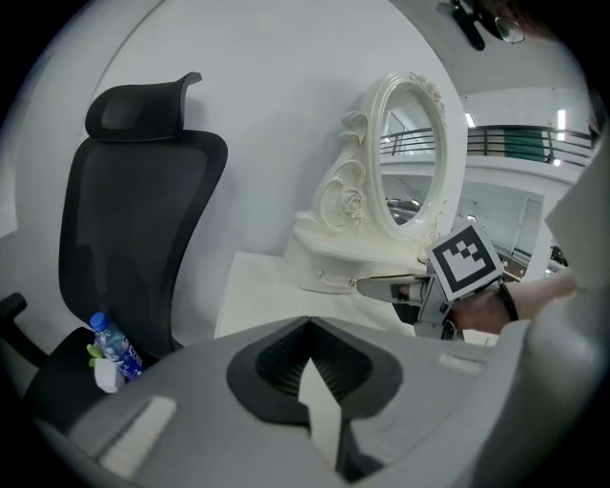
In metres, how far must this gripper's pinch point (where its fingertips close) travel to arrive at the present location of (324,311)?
0.12

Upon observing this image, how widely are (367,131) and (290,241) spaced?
34.7 centimetres

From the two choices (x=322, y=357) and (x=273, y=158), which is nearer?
(x=322, y=357)

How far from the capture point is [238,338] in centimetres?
6.8

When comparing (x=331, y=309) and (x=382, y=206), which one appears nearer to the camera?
(x=331, y=309)

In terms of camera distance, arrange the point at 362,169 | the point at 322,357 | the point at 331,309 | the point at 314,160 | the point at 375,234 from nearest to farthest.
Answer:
1. the point at 322,357
2. the point at 331,309
3. the point at 362,169
4. the point at 314,160
5. the point at 375,234

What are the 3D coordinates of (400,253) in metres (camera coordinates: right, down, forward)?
(0.352, 0.030, 0.480)

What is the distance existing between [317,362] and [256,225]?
1.155 feet

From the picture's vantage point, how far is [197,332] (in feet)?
1.24

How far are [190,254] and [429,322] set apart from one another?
0.51 m

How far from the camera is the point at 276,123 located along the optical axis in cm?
31.0

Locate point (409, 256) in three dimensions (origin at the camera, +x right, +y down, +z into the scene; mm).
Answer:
(404, 47, 494)

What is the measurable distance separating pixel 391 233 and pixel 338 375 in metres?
0.47

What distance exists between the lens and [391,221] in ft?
1.38

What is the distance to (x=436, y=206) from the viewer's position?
0.51 m

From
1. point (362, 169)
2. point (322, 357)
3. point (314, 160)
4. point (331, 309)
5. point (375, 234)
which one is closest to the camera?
point (322, 357)

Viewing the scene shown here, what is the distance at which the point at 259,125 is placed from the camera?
0.983 ft

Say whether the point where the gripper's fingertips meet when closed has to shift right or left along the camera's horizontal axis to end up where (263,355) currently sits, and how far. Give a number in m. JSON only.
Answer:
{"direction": "left", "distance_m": 0.029}

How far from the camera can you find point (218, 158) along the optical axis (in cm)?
21.5

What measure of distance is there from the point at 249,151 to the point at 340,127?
0.28 m

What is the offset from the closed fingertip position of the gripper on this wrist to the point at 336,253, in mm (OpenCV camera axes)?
(42, -40, 123)

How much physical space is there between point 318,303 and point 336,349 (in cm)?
16.7

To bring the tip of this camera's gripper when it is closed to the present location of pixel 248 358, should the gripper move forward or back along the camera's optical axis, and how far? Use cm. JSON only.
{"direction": "back", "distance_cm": 5.9}

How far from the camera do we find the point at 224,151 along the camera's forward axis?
215 mm

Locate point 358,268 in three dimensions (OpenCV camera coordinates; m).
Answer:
(0.102, 0.046, 0.270)

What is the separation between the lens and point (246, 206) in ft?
1.17

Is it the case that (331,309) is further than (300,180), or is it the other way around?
(300,180)
